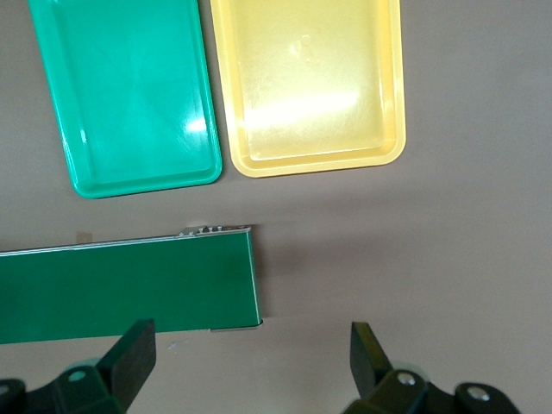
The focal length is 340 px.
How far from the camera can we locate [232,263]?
502 mm

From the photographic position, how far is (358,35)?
1.631 ft

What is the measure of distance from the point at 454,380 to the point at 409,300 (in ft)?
0.579

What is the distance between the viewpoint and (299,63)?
1.672 feet

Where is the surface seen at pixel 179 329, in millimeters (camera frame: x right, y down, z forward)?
(-155, 190, 523)

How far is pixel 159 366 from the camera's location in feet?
2.037

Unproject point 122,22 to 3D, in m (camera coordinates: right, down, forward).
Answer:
(-0.244, -0.290, 0.515)

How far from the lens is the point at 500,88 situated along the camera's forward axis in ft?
1.637

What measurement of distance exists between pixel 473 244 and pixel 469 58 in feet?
0.953

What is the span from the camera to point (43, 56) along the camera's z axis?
19.97 inches

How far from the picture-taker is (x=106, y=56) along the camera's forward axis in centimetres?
52.6

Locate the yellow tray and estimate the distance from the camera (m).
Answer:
(307, 81), 0.514 m

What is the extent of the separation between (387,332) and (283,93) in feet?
1.447

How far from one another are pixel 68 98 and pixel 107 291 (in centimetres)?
31.6

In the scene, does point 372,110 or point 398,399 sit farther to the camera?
point 372,110

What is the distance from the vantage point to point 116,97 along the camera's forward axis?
53.6 centimetres

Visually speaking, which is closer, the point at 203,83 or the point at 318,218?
the point at 203,83

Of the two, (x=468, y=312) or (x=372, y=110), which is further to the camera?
(x=468, y=312)
